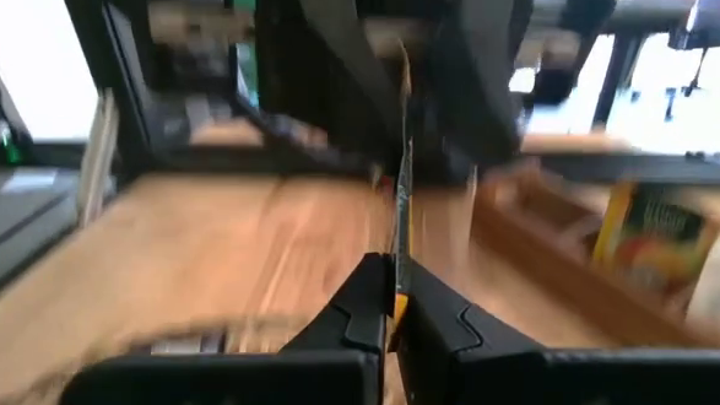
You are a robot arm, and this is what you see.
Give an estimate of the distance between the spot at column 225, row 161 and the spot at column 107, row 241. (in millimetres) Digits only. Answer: 171
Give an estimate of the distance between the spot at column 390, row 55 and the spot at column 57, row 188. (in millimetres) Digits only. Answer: 522
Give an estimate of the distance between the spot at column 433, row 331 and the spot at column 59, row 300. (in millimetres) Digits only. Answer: 375
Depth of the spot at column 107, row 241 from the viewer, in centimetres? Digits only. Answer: 39.8
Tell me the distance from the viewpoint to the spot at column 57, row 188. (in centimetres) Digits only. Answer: 49.4
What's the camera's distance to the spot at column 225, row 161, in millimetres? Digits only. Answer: 517
